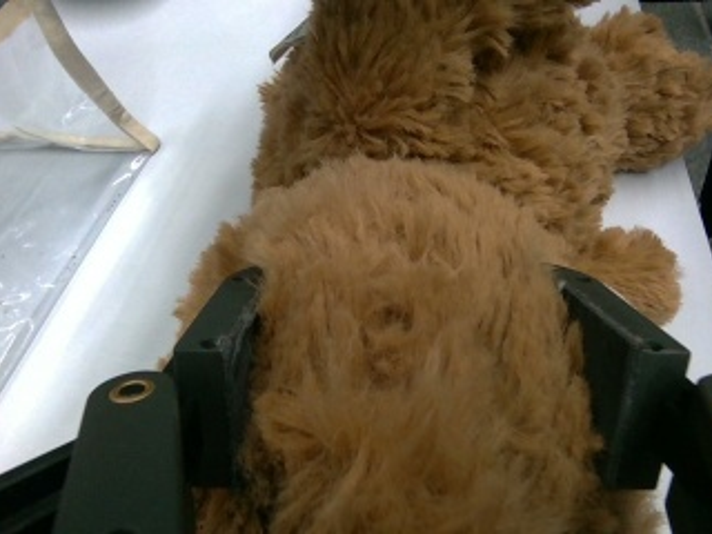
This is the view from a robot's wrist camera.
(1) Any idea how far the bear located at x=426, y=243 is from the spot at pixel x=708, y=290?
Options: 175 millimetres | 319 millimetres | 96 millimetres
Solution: 175 millimetres
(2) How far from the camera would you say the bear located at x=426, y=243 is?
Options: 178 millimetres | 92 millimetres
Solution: 92 millimetres
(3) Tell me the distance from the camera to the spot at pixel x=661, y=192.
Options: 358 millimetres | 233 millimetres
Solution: 233 millimetres
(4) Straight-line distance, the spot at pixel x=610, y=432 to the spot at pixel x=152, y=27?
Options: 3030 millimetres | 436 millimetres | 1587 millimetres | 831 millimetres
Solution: 436 millimetres
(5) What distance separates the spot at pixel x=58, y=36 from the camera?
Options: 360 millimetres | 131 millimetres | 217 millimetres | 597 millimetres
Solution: 217 millimetres
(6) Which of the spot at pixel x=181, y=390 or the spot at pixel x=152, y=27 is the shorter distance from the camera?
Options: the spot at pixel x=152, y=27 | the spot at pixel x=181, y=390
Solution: the spot at pixel x=181, y=390
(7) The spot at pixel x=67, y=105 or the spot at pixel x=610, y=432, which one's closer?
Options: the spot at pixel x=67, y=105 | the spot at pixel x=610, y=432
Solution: the spot at pixel x=610, y=432
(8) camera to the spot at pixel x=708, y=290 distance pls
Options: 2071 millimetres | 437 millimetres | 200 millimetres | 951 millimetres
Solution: 200 millimetres
